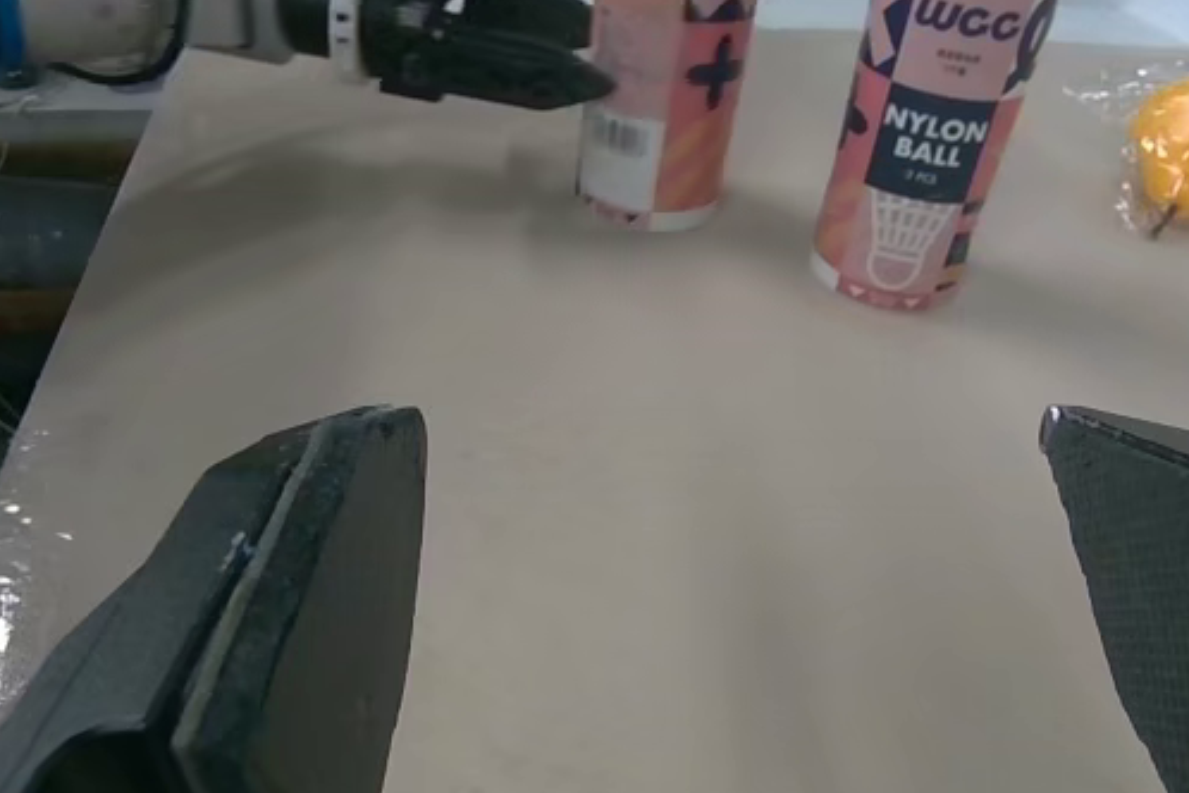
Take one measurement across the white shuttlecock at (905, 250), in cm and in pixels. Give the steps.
Physical span ≈ 3.6 cm
Edges: (898, 289), (914, 202)
Span in pixels = sqrt((914 - 898)^2 + (289 - 202)^2) = 88 px
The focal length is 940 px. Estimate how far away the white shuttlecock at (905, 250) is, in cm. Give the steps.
Distance from the camera = focal length * physical span / span in pixels = 940 * 3.6 / 88 = 38.5 cm
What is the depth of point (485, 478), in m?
0.279
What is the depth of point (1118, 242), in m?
0.457
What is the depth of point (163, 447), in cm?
27.5
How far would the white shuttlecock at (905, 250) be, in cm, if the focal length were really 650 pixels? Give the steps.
Distance from the camera = focal length * physical span / span in pixels = 650 * 3.6 / 88 = 26.6 cm
